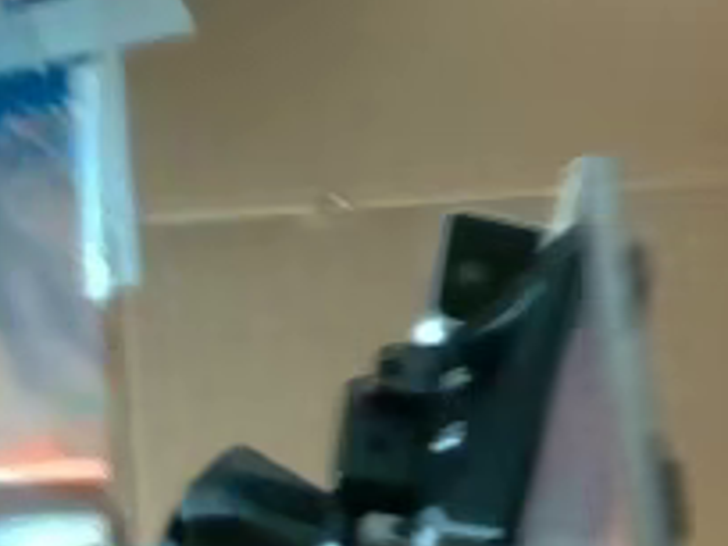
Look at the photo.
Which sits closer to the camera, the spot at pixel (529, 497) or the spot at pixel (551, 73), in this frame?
the spot at pixel (529, 497)
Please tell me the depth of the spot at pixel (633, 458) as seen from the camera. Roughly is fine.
21 cm
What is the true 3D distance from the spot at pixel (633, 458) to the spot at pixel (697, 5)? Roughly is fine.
69 cm
